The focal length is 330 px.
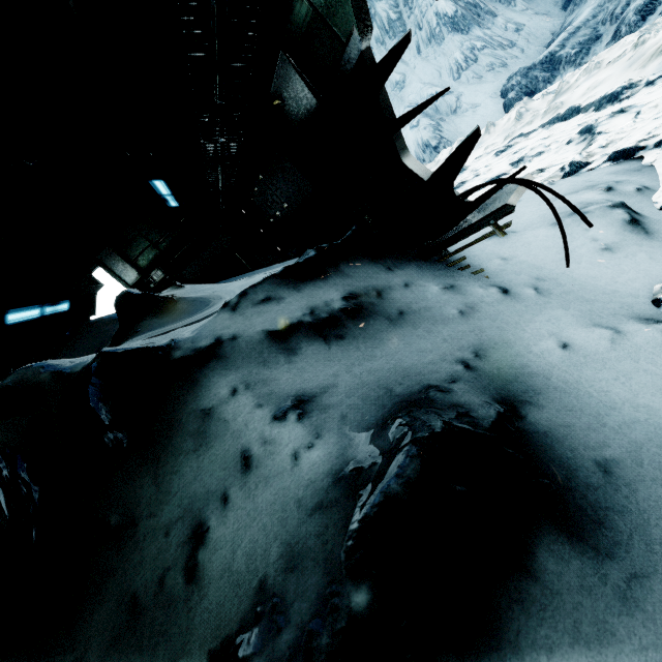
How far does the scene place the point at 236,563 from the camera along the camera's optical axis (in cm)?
98

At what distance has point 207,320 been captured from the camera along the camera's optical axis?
1878 millimetres

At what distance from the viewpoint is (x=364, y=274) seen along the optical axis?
2225mm

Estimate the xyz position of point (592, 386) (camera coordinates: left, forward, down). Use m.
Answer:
(-1.22, 1.54, 0.26)

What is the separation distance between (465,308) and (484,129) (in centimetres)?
1560

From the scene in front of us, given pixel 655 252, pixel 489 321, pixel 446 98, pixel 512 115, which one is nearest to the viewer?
pixel 489 321

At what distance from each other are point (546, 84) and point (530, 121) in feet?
21.9

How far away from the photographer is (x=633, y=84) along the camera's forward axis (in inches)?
279

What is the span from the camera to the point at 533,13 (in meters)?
18.6

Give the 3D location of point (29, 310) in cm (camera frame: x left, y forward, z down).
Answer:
(339, 372, -23)

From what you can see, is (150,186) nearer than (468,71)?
Yes

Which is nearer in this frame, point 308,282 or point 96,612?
point 96,612

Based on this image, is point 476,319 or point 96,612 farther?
point 476,319

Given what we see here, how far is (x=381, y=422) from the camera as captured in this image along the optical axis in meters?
1.16

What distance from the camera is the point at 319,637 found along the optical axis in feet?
2.15

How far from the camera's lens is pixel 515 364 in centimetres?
166

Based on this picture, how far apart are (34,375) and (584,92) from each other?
13.3m

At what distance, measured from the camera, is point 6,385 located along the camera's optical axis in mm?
1460

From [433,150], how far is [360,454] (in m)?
19.9

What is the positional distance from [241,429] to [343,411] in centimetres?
41

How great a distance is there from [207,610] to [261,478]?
0.37 m

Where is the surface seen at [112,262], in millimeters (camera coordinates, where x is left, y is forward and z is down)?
(3439, 5203, -1081)

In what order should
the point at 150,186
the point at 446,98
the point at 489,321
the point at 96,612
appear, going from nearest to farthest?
the point at 96,612
the point at 489,321
the point at 150,186
the point at 446,98
